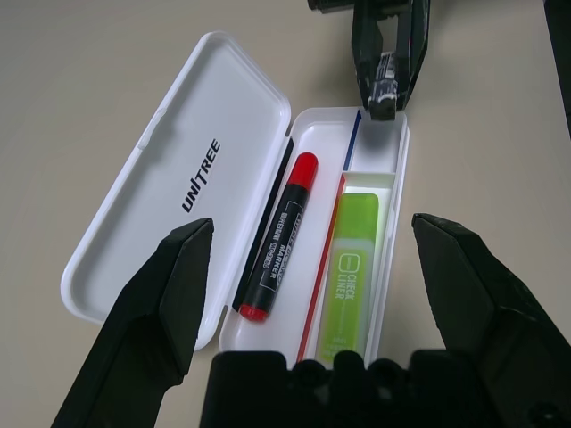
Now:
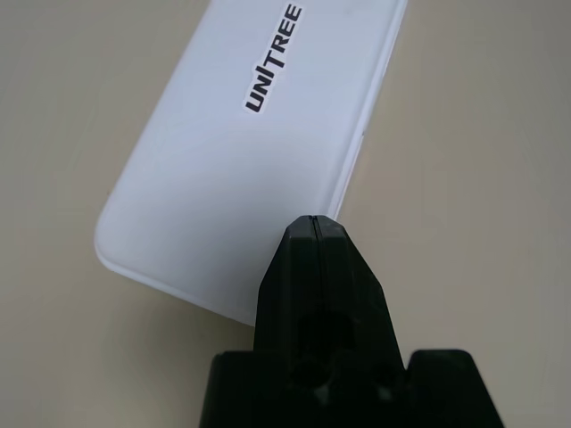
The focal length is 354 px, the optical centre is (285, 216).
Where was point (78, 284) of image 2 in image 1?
[191, 363]
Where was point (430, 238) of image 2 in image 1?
hidden
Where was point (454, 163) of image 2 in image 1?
hidden
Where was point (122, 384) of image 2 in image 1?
out of view
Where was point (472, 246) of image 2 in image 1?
hidden
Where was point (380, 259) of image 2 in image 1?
[405, 332]
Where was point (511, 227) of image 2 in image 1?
hidden
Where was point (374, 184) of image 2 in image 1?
[395, 275]
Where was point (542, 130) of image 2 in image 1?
[524, 220]
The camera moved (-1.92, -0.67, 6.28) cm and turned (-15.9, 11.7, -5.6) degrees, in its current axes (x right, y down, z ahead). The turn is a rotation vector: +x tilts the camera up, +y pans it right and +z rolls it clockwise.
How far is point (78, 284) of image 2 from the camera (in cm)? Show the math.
Same point in image 1: (191, 363)
Lens distortion: small
With the camera's turn undone = (191, 363) rotated by (15.9, -11.7, 5.6) degrees = (108, 251)
Parallax in y = 251 − 284 = -33 px
Pixels from centre = 251 − 216 = 35 px
Depth = (focal length × move down − pixels from centre × move ahead) ÷ parallax = (354 × (-0.67) − 35 × 6.28) ÷ (-33) = (-237.18 − 219.8) ÷ (-33) = -456.98 ÷ (-33) = 13.8 cm
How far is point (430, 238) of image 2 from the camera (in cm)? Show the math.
Same point in image 1: hidden, so can't triangulate
Estimated depth ≈ 14.6 cm
